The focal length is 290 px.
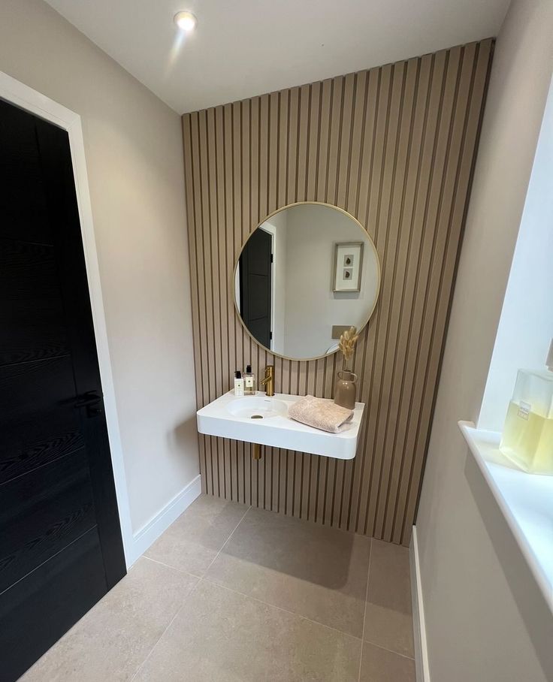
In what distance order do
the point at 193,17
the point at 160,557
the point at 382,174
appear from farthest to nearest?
the point at 160,557 → the point at 382,174 → the point at 193,17

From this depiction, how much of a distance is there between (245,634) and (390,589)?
751mm

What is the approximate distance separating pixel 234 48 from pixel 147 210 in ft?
2.60

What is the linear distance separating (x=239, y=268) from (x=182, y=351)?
64 cm

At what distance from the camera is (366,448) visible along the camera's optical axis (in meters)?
1.66

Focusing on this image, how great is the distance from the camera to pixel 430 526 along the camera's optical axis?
130 centimetres

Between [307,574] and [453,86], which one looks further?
[307,574]

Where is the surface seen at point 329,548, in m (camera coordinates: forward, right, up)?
(1.69, 0.31, -1.23)

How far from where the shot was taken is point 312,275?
5.16 feet

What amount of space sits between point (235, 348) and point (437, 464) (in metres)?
1.22

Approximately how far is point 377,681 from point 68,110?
8.33 ft

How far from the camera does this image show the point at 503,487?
62 centimetres

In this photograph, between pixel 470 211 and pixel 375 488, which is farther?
pixel 375 488

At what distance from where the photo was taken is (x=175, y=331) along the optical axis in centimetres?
175

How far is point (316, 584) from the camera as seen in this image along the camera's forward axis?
4.88ft

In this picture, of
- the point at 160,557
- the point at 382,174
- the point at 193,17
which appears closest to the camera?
the point at 193,17

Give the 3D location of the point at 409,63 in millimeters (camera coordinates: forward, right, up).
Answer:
(1234, 577, 1201)

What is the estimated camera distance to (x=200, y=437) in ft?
6.68

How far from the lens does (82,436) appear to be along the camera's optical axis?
1.25 m

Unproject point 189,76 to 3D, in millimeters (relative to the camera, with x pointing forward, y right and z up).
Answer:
(1346, -409, 1245)

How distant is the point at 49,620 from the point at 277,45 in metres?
2.57

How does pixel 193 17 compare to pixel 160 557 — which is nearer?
pixel 193 17

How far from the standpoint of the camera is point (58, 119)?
1077 millimetres
